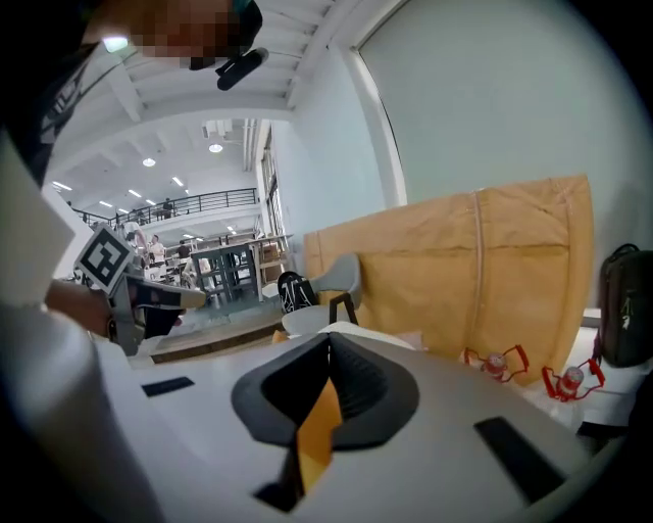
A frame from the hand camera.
| the spot at (275, 135) z-depth (feet) | 8 |
| camera depth of the spot at (261, 129) (feet) | 13 |
| nearest to cam (the spot at (415, 211)|the spot at (221, 148)) | spot at (415, 211) |
